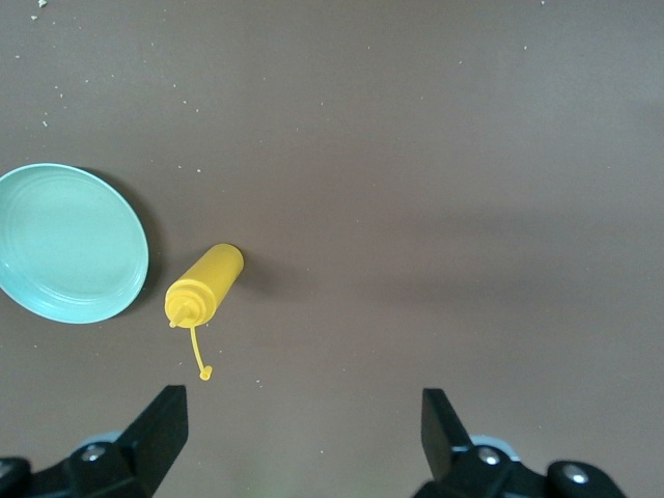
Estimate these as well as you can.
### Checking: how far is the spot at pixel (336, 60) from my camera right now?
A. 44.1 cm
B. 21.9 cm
A

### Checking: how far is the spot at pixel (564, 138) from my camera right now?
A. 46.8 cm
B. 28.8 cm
A

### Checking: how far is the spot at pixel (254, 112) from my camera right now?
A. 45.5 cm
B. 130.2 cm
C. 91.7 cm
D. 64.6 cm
A

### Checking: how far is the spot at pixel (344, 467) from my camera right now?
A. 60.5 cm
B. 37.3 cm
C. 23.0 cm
A

